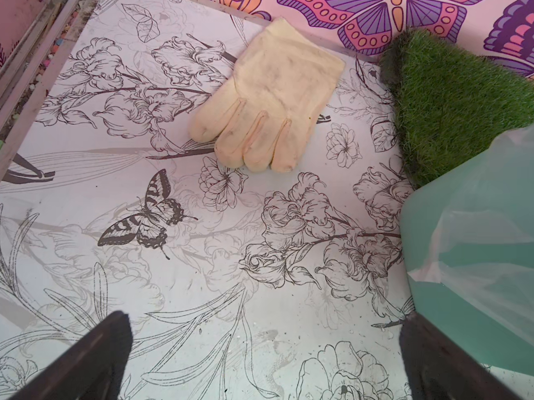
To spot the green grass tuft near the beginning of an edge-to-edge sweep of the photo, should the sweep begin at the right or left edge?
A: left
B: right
B

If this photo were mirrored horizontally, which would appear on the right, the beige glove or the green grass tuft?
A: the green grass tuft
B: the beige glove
B

